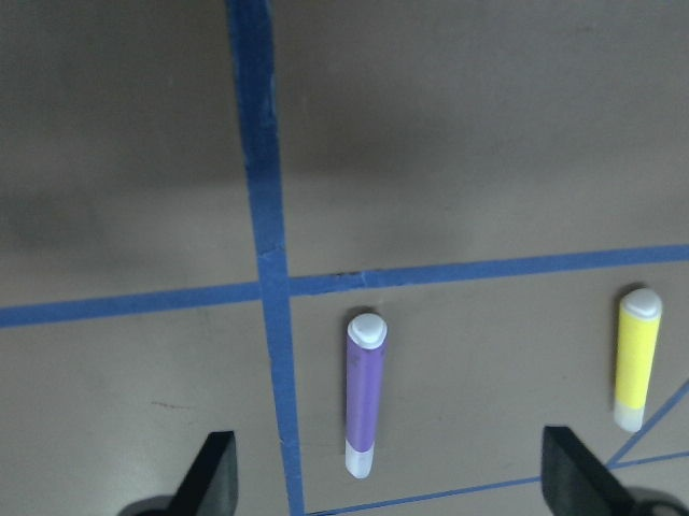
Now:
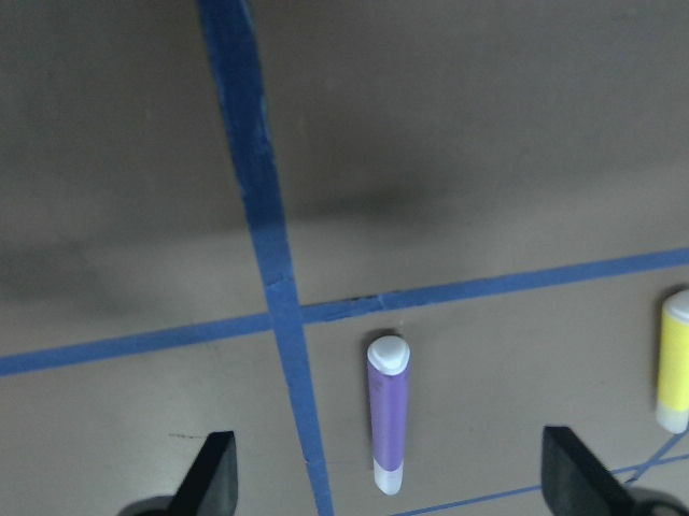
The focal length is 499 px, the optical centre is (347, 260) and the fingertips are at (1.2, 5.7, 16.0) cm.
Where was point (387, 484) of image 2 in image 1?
[357, 467]
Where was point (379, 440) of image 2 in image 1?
[353, 418]
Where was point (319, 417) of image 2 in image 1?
[296, 394]
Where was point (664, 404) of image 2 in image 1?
[621, 402]
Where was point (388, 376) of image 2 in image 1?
[365, 351]
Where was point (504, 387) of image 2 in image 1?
[473, 375]
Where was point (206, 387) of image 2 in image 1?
[192, 354]
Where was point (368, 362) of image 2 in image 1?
[348, 338]
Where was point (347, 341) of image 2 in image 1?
[329, 316]
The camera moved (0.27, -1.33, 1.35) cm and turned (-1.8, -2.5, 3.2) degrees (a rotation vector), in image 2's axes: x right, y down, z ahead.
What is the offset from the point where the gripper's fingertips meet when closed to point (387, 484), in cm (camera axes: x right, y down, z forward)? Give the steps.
In image 1: (357, 467)
Lens distortion: small
Without the rotation = (357, 467) rotated by (1.8, 2.5, -3.2) degrees = (390, 448)
Parallax in y = 448 - 484 = -36 px
Pixels from centre = 448 - 260 = 188 px
Depth = (focal length × move down - pixels from centre × move ahead) / parallax = (499 × (-1.33) - 188 × 1.35) / (-36) = (-663.67 - 253.8) / (-36) = -917.47 / (-36) = 25.5 cm
Right of the camera = (x - centre x) × depth / focal length = (387 - 347) × 25.5 / 499 = 2.0 cm
Down from the camera = (y - centre y) × depth / focal length = (484 - 260) × 25.5 / 499 = 11.4 cm
From the fingertips = (right, down, depth) - fingertips = (2.0, 11.4, 25.5) - (1.2, 5.7, 16.0) = (0.8, 5.7, 9.5) cm
Would closing now pinch that exact spot? no
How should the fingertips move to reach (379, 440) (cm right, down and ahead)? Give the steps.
In image 1: (353, 418)
Lens distortion: small
Without the rotation = (353, 418) rotated by (1.8, 2.5, -3.2) degrees = (383, 400)
Parallax in y = 400 - 440 = -40 px
Pixels from centre = 400 - 260 = 140 px
Depth = (focal length × move down - pixels from centre × move ahead) / parallax = (499 × (-1.33) - 140 × 1.35) / (-40) = (-663.67 - 189) / (-40) = -852.67 / (-40) = 21.3 cm
Right of the camera = (x - centre x) × depth / focal length = (379 - 347) × 21.3 / 499 = 1.4 cm
Down from the camera = (y - centre y) × depth / focal length = (440 - 260) × 21.3 / 499 = 7.7 cm
From the fingertips = (right, down, depth) - fingertips = (1.4, 7.7, 21.3) - (1.2, 5.7, 16.0) = (0.2, 2.0, 5.3) cm
Would closing now pinch that exact spot? no
